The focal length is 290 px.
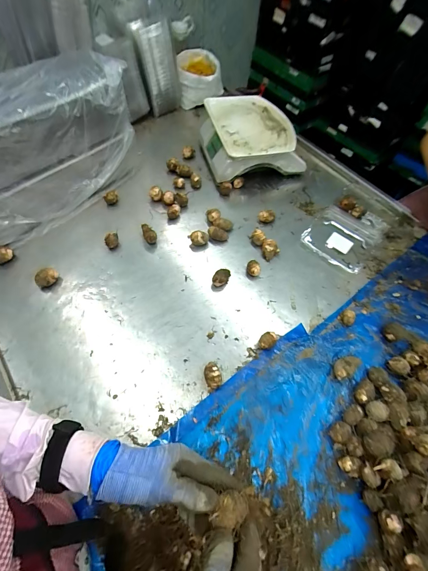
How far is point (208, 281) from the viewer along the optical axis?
2.299 feet

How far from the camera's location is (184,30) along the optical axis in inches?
39.47

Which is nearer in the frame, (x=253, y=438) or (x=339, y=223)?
(x=253, y=438)

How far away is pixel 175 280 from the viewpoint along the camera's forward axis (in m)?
0.70

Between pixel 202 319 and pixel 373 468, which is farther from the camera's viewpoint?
pixel 202 319

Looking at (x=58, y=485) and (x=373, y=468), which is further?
(x=373, y=468)

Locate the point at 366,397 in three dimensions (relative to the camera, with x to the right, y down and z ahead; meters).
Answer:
(0.293, 0.216, 0.551)

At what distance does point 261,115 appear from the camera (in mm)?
873

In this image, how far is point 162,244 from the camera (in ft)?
2.43

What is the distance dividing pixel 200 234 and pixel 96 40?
25.09 inches

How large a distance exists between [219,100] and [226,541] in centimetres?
101.0

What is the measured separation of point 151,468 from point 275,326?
41.5 centimetres

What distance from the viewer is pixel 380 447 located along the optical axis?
0.48 metres

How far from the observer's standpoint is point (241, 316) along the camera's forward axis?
65.9 centimetres

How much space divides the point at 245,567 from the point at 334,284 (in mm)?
578

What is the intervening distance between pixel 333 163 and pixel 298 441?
0.81m

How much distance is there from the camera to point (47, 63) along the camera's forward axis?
617 millimetres

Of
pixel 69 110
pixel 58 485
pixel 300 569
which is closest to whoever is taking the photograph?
pixel 58 485

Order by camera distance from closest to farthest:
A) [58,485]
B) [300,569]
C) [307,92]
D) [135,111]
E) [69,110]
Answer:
[58,485] → [300,569] → [69,110] → [135,111] → [307,92]

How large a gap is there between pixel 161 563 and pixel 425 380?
549 millimetres

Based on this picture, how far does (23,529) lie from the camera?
1.069ft

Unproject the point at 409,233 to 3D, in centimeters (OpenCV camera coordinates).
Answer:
(54.8, -14.6, 80.4)

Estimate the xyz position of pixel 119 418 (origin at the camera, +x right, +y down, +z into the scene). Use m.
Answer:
(-0.176, 0.249, 0.534)
